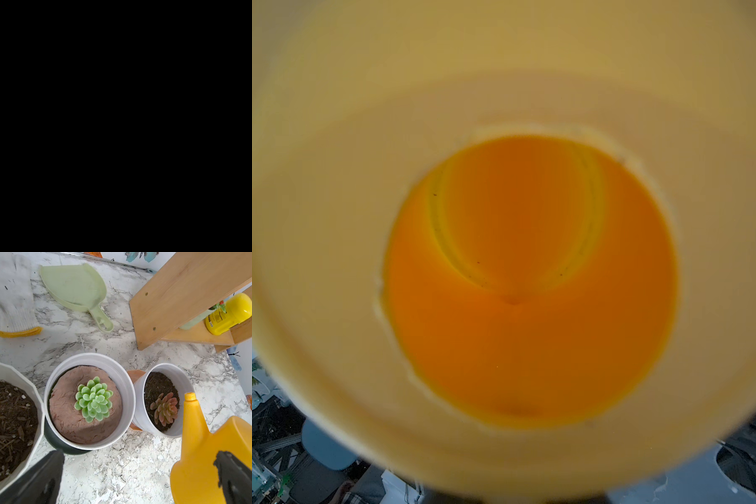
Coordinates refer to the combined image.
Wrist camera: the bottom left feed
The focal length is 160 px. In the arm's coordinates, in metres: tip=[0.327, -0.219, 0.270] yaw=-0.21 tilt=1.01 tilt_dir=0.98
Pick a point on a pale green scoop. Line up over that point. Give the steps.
Pale green scoop: pixel (78, 289)
Going straight down, the gripper lands at: (69, 451)
Error right in the picture ~ -0.037 m (measured in the arm's xy plane; from this camera angle, the point appears right of the landing spot)
Error up in the picture ~ 0.341 m
Picture right, in the arm's axes = (cos(yaw), sin(yaw)) = (cos(-0.21), sin(-0.21)) = (0.978, -0.208)
Picture up, in the arm's axes = (-sin(yaw), cos(yaw)) = (0.208, 0.978)
Move = error right * picture right + error up * picture up = -0.037 * (0.978, -0.208) + 0.341 * (0.208, 0.978) = (0.035, 0.341) m
Goal = tip + move = (0.327, -0.219) + (0.035, 0.341) = (0.362, 0.122) m
Length of the move = sqrt(0.035**2 + 0.341**2) = 0.343 m
Lined up to begin with (within 0.02 m)? 0.343 >= 0.02, so no
